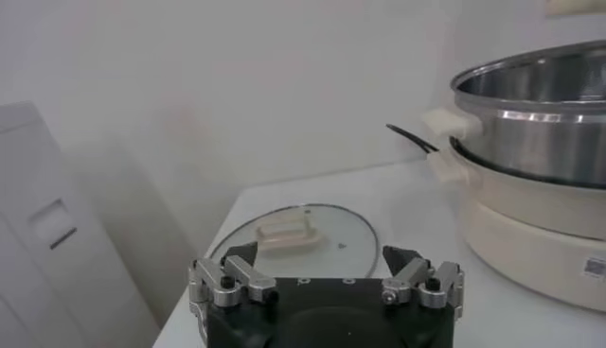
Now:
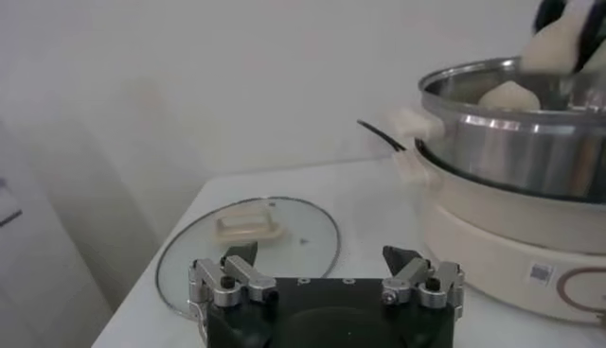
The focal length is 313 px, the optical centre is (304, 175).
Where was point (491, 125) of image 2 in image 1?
[531, 118]
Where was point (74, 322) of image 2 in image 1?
[125, 331]
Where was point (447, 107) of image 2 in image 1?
[482, 104]
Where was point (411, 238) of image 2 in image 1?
[451, 239]
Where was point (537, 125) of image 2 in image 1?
[580, 115]
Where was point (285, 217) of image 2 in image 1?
[321, 222]
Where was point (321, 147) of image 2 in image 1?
[351, 154]
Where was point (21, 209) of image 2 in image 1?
[75, 227]
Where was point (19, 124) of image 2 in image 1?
[71, 148]
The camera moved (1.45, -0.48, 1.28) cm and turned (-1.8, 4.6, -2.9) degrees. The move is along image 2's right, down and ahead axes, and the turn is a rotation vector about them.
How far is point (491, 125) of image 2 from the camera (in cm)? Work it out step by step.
Match in image 1: (531, 118)
Lens distortion: small
Corrected for the turn = (531, 118) rotated by (1.8, -4.6, 2.9) degrees = (498, 121)
Shift in x = 498 - 491 = 7 px, too small to triangulate
Depth: about 26.8 cm
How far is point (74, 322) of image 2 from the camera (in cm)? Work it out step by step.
Match in image 1: (125, 331)
Lens distortion: small
Corrected for the turn = (125, 331) rotated by (1.8, -4.6, 2.9) degrees = (85, 316)
Shift in x = 85 - 74 = 11 px
Pixels from centre = 85 - 304 = -219 px
Depth = (focal length * move right - pixels from centre * move ahead) / shift = (313 * 1.45 - (-219) * 1.28) / 11 = (453.85 - (-280.32)) / 11 = 734.17 / 11 = 66.7 cm
